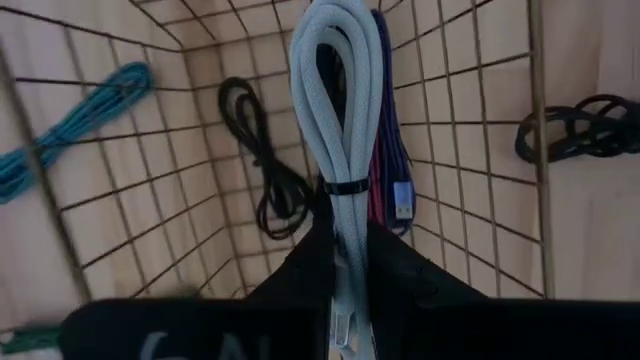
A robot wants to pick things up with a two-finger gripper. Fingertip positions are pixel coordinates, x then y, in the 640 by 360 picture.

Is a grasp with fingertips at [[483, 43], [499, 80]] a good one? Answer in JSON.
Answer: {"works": true}

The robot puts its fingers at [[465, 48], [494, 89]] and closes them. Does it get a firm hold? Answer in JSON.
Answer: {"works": true}

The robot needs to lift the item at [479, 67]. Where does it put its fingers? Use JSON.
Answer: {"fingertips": [[455, 60], [517, 64]]}

